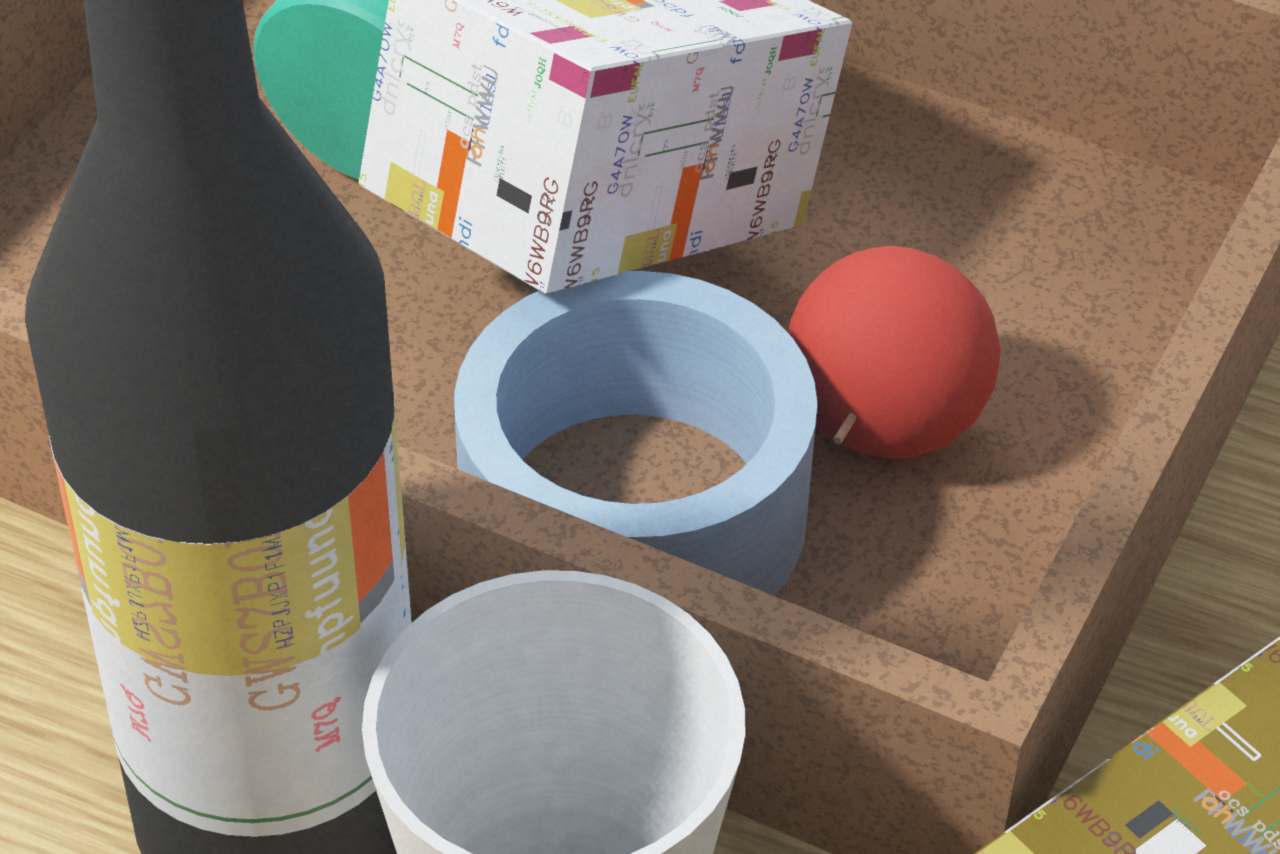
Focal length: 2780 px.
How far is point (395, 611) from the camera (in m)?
0.648
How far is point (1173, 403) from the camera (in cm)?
72.3
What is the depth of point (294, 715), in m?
0.639
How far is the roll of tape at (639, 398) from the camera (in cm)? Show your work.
Actual size ≈ 10.0 cm
Opposite edges: (480, 334), (811, 467)
Size in pixels = sqrt((811 - 480)^2 + (467 - 334)^2) = 357 px
Distance = focal length * actual size / size in pixels = 2780 * 10.0 / 357 = 77.9 cm
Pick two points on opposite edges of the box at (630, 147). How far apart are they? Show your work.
Actual size ≈ 13.7 cm
Opposite edges: (365, 147), (821, 147)
Size in pixels = 821 - 365 = 456 px
